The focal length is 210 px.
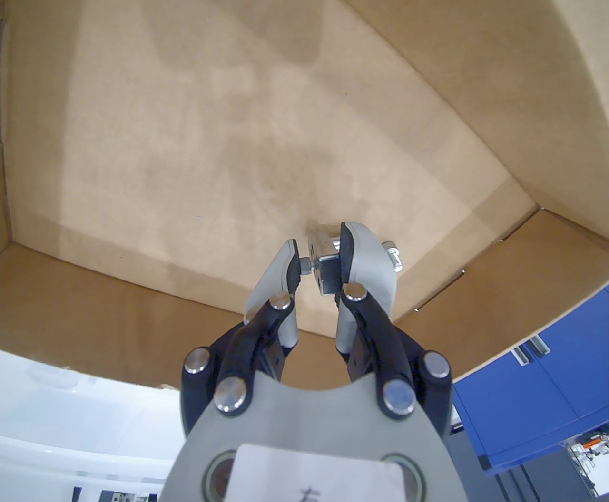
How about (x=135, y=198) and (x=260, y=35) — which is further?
(x=135, y=198)

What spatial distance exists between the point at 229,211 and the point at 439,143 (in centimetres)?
13.6

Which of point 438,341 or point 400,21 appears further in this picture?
point 438,341

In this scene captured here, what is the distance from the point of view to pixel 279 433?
5.1 cm

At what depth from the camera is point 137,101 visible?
0.098 m

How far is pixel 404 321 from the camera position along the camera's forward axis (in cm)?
21.9

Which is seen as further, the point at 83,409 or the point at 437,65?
the point at 83,409

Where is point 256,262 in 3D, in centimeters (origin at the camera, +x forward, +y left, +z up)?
(15.8, 4.9, -2.1)

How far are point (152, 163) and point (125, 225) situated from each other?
1.83 inches

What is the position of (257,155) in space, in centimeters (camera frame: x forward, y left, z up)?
(11.8, 3.7, 4.4)

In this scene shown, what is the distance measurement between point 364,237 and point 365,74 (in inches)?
3.17

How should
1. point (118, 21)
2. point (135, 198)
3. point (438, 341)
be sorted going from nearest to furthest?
point (118, 21), point (135, 198), point (438, 341)

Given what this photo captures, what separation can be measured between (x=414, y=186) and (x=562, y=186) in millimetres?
74

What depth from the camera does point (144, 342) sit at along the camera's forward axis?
13.6 cm

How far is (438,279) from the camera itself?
19.7 centimetres

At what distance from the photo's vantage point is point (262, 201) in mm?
133

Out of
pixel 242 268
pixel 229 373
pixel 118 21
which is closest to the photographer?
pixel 229 373

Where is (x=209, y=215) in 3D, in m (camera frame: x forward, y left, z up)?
(0.133, 0.071, 0.012)

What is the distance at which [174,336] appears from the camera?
5.76 inches

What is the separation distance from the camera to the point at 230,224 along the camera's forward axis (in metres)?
0.138

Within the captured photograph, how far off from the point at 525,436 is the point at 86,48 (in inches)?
28.71

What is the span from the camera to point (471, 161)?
0.450ft

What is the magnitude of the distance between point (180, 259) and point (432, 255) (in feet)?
0.640
